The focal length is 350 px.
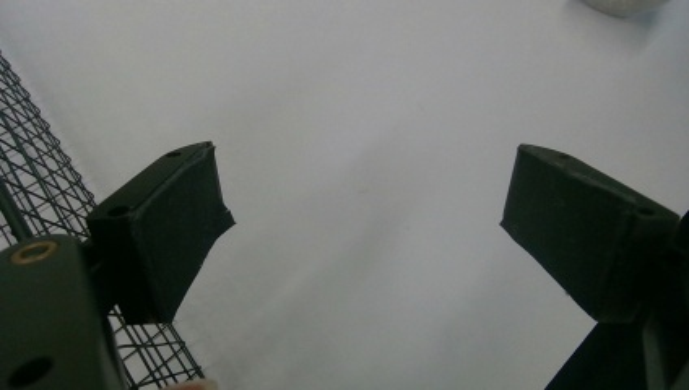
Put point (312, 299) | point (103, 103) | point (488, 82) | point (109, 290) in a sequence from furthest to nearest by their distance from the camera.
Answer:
1. point (488, 82)
2. point (103, 103)
3. point (312, 299)
4. point (109, 290)

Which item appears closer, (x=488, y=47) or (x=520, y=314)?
(x=520, y=314)

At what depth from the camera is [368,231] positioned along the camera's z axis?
0.608 feet

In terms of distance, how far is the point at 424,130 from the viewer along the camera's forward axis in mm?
211

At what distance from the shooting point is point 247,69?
0.717 feet

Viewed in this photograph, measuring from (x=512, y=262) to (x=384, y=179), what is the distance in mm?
81

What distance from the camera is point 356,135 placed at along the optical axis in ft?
0.68

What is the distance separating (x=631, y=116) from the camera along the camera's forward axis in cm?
22.7

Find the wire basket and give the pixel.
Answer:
(39, 195)

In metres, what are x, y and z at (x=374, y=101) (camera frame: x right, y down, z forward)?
(0.018, -0.057, 0.216)

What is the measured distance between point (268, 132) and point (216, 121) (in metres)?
0.03

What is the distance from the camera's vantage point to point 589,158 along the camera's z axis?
213mm

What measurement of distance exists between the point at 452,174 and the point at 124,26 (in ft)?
0.74

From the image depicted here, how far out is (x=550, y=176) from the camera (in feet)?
0.28

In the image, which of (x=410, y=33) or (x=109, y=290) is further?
(x=410, y=33)

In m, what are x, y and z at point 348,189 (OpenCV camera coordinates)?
(0.002, -0.003, 0.193)

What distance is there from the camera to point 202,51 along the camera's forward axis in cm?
22.1

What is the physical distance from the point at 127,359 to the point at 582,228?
0.586 ft
